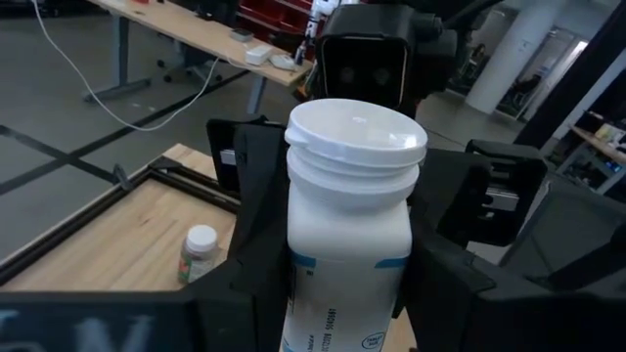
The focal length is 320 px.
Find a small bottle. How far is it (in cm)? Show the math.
Position in the image: (201, 249)
Edge pixels: (181, 252), (215, 258)
Size in pixels = √((215 - 181)² + (258 - 252)²) = 35 px
Real size ≈ 6.1 cm
Distance = focal length · real size / size in pixels = 320 · 6.1 / 35 = 55.8 cm
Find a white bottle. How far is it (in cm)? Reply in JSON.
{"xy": [357, 151], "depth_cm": 7.9}
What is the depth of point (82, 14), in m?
3.871
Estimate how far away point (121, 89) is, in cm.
276.5
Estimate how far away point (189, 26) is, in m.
2.528
